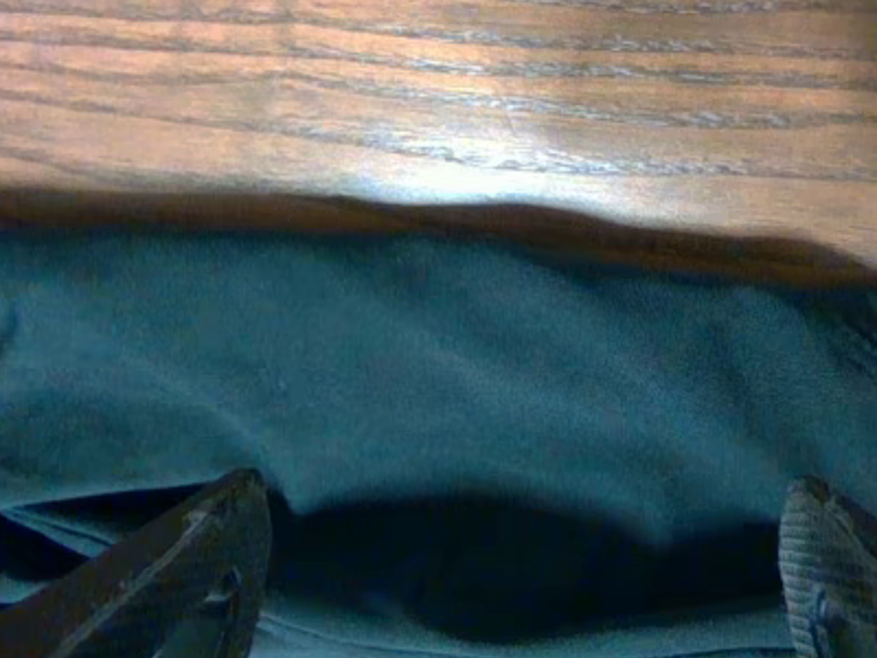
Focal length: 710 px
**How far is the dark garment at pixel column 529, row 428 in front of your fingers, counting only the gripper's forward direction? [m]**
about 0.061 m

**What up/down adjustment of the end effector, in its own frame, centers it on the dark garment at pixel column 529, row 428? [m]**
down: 0.030 m

